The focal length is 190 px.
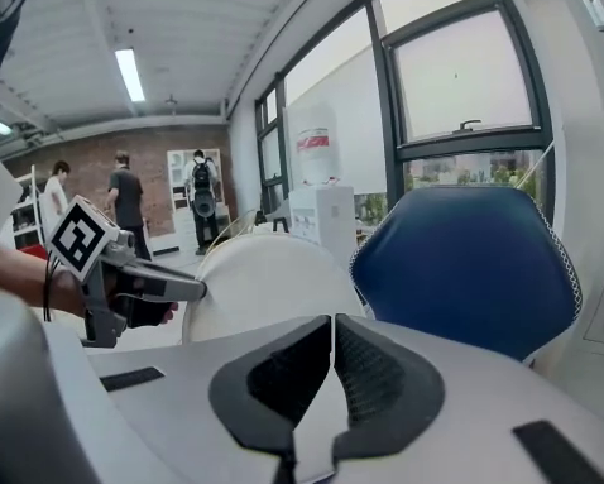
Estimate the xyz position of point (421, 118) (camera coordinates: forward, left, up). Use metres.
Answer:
(0.922, -0.753, 0.797)

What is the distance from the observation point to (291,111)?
222.0 cm

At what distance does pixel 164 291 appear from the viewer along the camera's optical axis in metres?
0.209

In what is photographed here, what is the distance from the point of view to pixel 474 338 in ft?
0.895

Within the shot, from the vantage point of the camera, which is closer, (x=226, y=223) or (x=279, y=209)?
(x=279, y=209)

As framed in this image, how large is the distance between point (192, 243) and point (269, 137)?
2.471m

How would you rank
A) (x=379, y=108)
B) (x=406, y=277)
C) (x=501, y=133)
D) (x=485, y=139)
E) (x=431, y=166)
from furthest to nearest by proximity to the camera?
(x=379, y=108) > (x=431, y=166) > (x=485, y=139) > (x=501, y=133) > (x=406, y=277)

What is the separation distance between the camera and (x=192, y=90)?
2.657 meters

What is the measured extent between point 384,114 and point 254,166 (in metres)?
2.736

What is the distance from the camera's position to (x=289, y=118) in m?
2.294

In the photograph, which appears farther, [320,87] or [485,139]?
[320,87]

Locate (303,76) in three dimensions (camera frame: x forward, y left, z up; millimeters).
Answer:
(1856, 48, 2020)

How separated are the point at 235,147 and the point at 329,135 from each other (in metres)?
3.221

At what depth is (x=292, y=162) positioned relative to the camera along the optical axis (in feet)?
8.166

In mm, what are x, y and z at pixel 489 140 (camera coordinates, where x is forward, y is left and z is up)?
(617, -964, 514)

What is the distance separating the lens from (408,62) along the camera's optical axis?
826 mm

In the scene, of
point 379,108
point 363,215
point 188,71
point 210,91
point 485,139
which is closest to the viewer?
point 485,139

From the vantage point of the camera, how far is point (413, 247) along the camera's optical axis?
369 millimetres

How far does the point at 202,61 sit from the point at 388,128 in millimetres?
2926

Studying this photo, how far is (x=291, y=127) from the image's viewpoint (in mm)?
2308

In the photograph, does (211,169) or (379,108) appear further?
(211,169)

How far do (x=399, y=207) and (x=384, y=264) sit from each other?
5.63 inches

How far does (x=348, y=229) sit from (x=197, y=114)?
4135 mm
